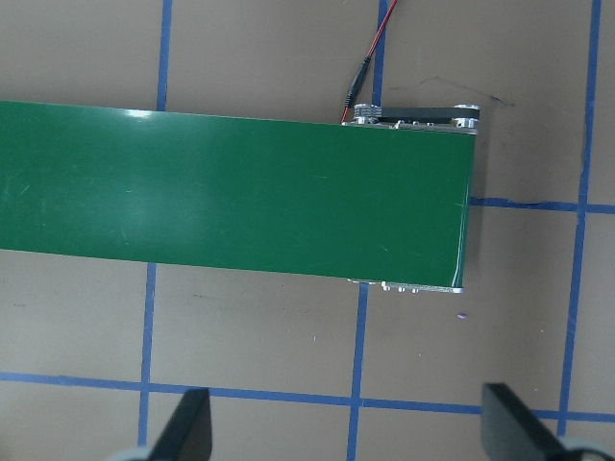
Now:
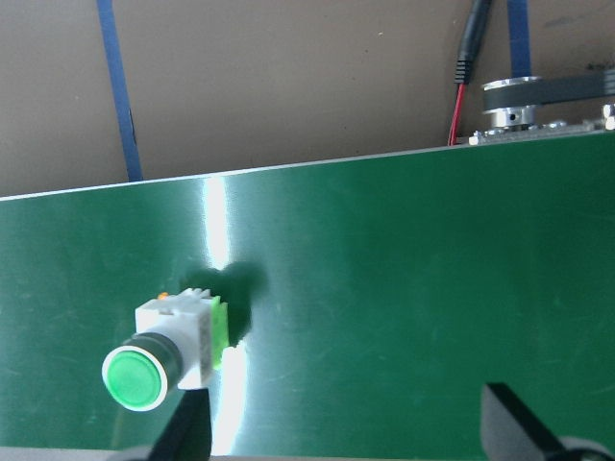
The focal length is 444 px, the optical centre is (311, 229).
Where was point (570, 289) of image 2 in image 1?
[374, 195]
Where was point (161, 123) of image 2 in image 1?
[183, 94]
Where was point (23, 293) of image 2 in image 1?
[94, 161]
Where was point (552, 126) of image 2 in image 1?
[375, 124]
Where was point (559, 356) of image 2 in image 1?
[366, 226]
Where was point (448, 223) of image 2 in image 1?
[326, 157]
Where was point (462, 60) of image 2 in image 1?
[349, 95]
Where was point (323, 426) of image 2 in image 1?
[251, 253]
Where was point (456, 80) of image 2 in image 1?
[345, 104]
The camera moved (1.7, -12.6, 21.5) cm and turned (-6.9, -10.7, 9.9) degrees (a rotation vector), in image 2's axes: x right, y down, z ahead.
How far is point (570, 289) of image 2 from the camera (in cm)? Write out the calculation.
In image 1: (374, 195)
Lens distortion: small
Corrected for the turn = (374, 195) rotated by (6.9, 10.7, -9.9) degrees = (451, 119)
Parallax in y = 119 - 289 = -170 px
Pixels from centre = 119 - 229 = -110 px
Depth = (focal length × move down - pixels from centre × move ahead) / parallax = (444 × (-12.6) - (-110) × 21.5) / (-170) = (-5594.4 - (-2365)) / (-170) = -3229.4 / (-170) = 19.0 cm
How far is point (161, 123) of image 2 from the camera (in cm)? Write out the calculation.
In image 1: (183, 94)
Lens distortion: small
Corrected for the turn = (183, 94) rotated by (6.9, 10.7, -9.9) degrees = (240, 58)
Parallax in x = 240 - 161 = 79 px
Pixels from centre = 240 - 311 = -71 px
Depth = (focal length × move right - pixels from centre × move ahead) / parallax = (444 × 1.7 - (-71) × 21.5) / 79 = (754.8 - (-1526.5)) / 79 = 2281.3 / 79 = 28.9 cm
